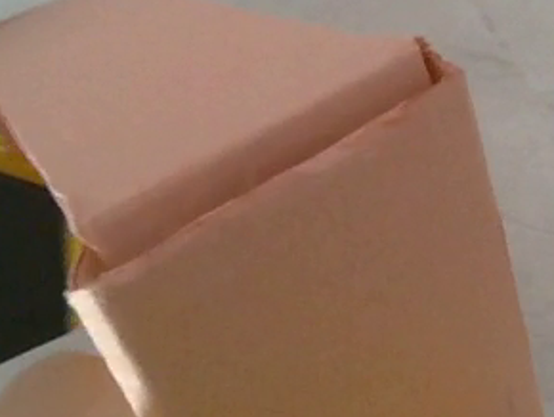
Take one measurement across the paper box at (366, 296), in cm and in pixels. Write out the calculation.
Actual size: about 4.4 cm
Endpoints: (133, 403), (503, 234)
Apparent size = sqrt((503 - 133)^2 + (403 - 234)^2) = 407 px
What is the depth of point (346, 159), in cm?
7.2
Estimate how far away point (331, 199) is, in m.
0.072
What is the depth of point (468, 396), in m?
0.090
